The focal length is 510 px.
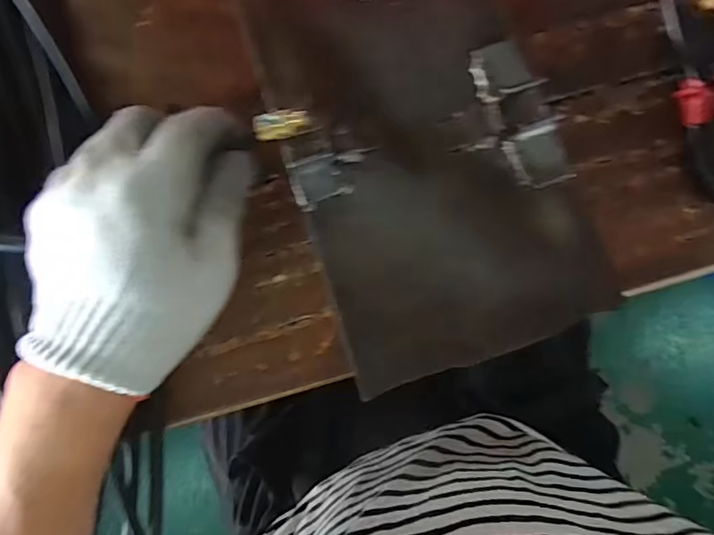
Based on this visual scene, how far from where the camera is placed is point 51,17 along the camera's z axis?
1.099ft

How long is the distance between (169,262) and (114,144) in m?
0.06

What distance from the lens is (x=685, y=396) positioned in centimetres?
112.3

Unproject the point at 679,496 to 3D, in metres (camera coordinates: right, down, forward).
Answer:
(0.665, 0.474, 1.105)

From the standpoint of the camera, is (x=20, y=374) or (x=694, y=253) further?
(x=694, y=253)

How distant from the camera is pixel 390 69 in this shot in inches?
13.61

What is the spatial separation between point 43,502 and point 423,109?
1.008 ft

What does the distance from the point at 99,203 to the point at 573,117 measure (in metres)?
0.32

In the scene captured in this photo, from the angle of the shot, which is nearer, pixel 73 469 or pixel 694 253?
pixel 73 469

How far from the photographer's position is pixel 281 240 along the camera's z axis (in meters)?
0.35

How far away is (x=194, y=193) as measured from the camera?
0.785 feet

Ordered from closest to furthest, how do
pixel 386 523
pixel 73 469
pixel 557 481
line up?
1. pixel 73 469
2. pixel 386 523
3. pixel 557 481

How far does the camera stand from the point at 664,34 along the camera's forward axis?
37.0 centimetres

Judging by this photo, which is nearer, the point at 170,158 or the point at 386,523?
the point at 170,158

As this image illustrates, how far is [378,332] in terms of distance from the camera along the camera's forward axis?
333 millimetres

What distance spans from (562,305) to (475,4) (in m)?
0.21

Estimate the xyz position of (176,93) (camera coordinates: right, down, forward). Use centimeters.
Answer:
(-12.5, -12.1, 35.0)

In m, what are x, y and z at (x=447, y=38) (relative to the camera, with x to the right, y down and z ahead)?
(0.060, -0.154, 0.350)

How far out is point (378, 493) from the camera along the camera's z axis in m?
0.36

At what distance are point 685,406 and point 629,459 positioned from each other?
16.3cm

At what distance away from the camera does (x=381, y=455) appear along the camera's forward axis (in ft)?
1.44

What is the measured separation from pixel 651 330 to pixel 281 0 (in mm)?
1078

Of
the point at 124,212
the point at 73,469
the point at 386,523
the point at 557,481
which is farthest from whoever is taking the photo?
the point at 557,481
